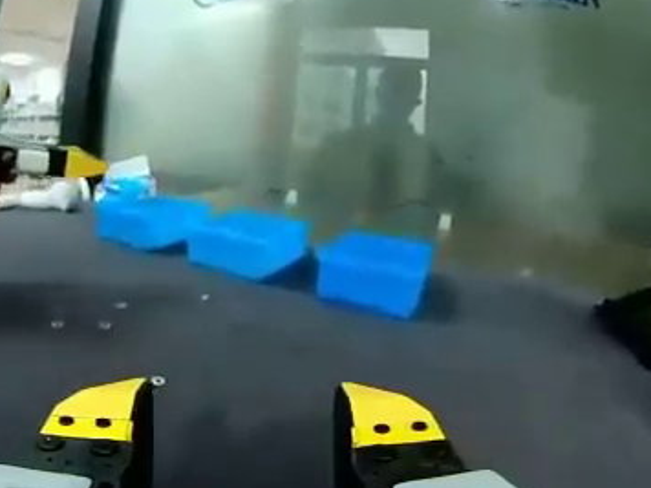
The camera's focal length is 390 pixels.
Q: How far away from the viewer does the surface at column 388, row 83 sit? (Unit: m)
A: 0.654 m.
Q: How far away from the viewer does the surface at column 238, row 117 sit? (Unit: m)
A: 0.757 m.
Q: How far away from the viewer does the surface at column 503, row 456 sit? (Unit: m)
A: 0.192 m.
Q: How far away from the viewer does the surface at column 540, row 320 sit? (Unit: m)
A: 0.423 m.
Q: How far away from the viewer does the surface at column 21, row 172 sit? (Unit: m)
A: 0.262 m.
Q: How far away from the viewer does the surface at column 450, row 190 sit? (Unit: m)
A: 0.657 m.
